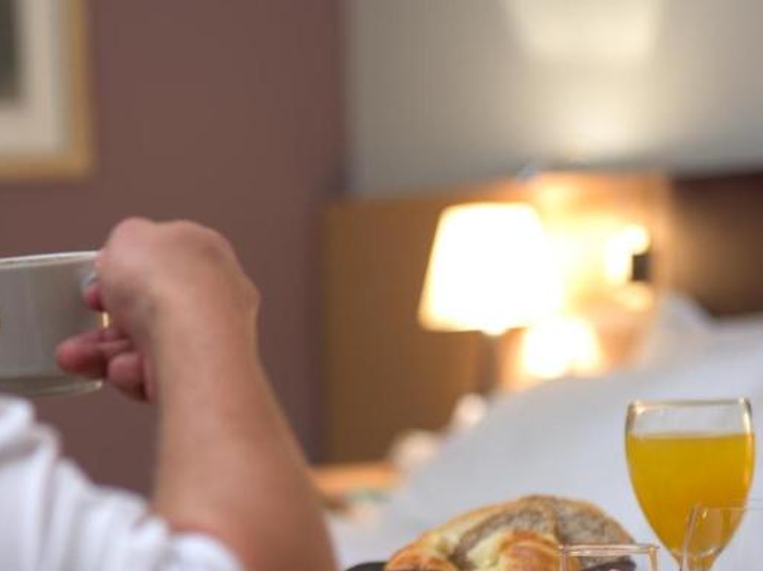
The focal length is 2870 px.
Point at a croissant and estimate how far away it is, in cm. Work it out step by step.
Pixel: (510, 542)
Edges: (385, 565), (616, 522)
Span in the image = √((616 - 385)² + (565 - 522)²) = 235 px
Physical span ≈ 16.2 cm
Distance = focal length · physical span / span in the image = 2870 · 16.2 / 235 = 197.8 cm
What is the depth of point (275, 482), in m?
1.239
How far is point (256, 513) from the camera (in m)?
1.226
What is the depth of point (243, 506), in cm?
122.7
